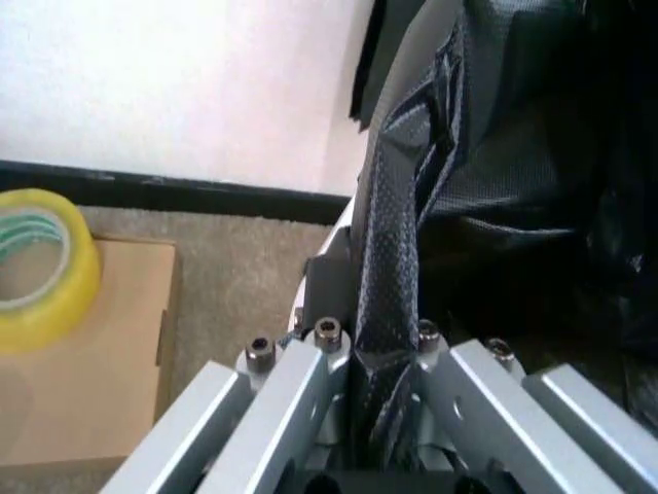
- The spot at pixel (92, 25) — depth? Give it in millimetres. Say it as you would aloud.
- Three hundred eighteen millimetres.
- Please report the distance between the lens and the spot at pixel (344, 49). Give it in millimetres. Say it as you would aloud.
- Three hundred sixty-nine millimetres.
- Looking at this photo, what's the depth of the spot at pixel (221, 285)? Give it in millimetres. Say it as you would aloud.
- Four hundred seventy-one millimetres.
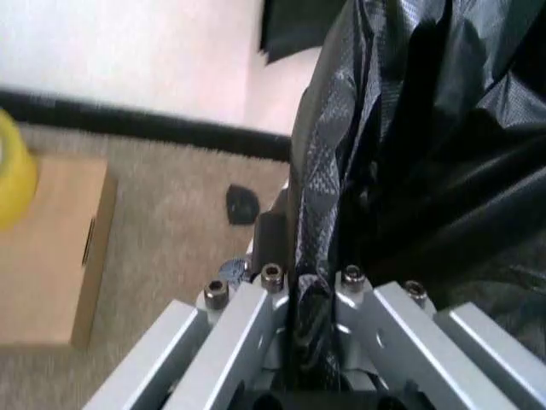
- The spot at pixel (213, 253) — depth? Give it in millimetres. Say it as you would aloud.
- Four hundred forty-seven millimetres.
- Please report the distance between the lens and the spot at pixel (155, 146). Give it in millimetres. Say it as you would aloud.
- Four hundred eighty-five millimetres.
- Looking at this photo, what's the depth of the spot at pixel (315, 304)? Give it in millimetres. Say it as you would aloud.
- Eighty-nine millimetres.
